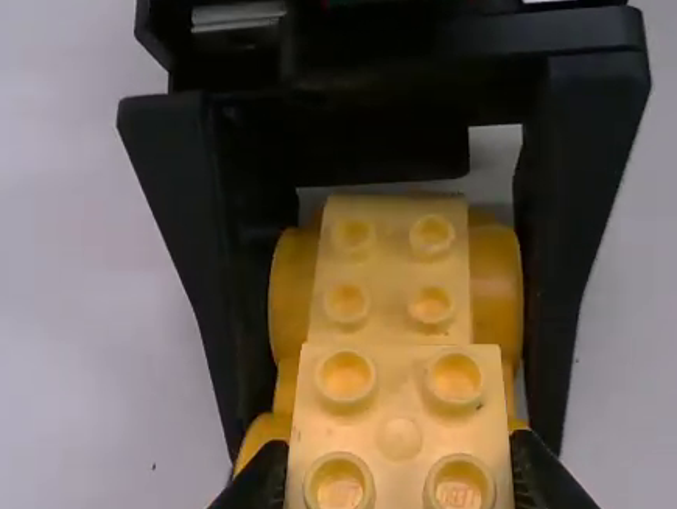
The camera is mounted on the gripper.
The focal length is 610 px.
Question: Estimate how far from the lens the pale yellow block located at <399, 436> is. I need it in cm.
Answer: 8.8 cm

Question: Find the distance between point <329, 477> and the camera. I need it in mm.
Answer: 87 mm

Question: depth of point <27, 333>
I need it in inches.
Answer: 7.0 in

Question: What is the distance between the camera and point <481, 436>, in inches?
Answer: 3.4 in

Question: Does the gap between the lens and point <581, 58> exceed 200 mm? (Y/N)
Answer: N

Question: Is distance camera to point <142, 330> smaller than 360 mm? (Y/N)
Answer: Y

